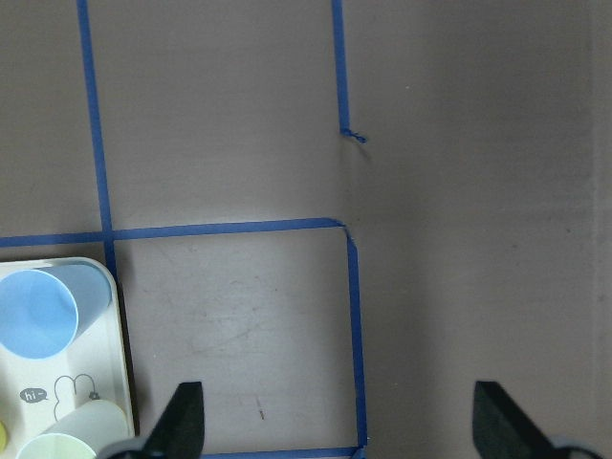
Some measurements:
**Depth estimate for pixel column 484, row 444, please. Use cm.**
13.7 centimeters

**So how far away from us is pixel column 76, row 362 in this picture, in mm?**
452 millimeters

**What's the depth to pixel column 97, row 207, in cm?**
43.6 centimeters

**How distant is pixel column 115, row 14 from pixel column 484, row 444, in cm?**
45.5 centimeters

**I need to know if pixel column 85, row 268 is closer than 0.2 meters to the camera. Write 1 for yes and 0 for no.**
0

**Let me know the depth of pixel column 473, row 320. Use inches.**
17.5 inches

